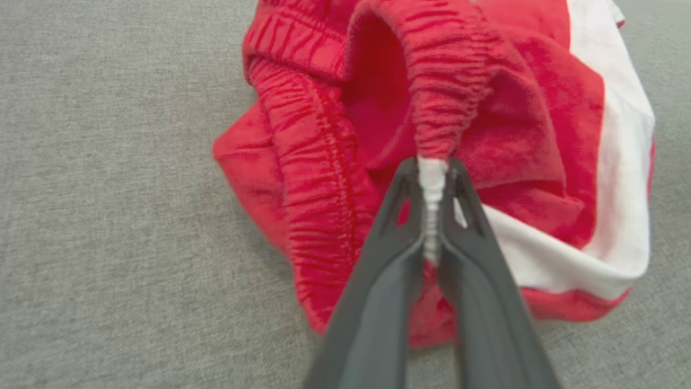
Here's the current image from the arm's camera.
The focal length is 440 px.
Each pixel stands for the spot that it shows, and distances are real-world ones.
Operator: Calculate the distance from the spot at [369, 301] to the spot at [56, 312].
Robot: Approximately 11 cm
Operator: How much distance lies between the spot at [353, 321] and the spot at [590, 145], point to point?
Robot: Approximately 10 cm
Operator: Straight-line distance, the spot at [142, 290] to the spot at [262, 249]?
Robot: Approximately 4 cm
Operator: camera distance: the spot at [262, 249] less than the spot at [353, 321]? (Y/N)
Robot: N
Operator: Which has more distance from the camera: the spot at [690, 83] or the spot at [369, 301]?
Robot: The spot at [690, 83]
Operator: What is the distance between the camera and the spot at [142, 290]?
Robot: Approximately 14 cm
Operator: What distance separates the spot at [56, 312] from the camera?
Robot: Approximately 14 cm
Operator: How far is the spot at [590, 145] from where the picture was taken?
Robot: Approximately 13 cm
